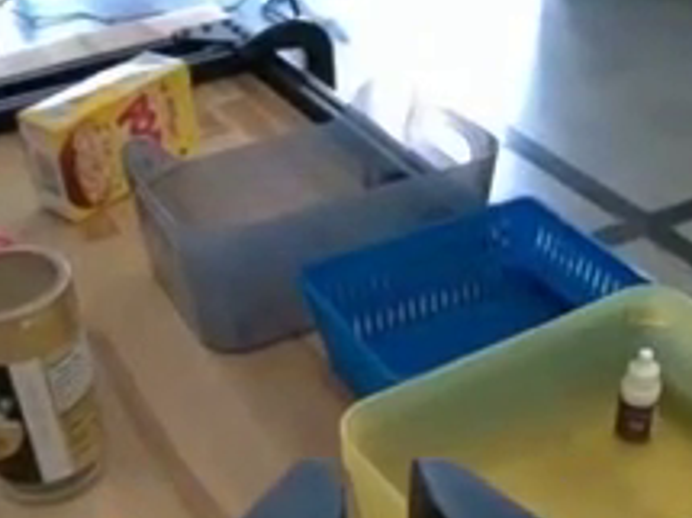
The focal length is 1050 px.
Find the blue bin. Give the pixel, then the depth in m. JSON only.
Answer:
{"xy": [452, 294], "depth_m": 0.596}

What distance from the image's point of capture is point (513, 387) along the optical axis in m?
0.48

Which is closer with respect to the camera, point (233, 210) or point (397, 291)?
point (397, 291)

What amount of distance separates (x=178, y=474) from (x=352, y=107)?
11.96 inches

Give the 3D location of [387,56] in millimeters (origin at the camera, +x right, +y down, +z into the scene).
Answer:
(115, -575, 3061)

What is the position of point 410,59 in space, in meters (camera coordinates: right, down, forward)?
(0.178, -0.561, 3.034)

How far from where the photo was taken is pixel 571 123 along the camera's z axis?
2.66 meters

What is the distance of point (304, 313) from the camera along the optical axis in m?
0.58

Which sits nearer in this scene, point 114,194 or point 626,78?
point 114,194

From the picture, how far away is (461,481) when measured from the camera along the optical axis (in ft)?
0.32

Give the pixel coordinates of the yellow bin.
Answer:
(468, 458)

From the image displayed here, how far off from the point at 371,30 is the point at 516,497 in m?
2.86

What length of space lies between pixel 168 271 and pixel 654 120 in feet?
7.39

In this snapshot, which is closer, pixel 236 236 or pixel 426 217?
pixel 236 236

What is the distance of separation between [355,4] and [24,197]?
9.161ft

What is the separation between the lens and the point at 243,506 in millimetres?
479

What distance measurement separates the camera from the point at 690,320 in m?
0.49

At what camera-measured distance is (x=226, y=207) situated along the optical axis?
26.22 inches

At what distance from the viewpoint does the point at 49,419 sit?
0.46m

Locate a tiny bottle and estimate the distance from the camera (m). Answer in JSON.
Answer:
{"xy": [642, 390], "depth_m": 0.489}
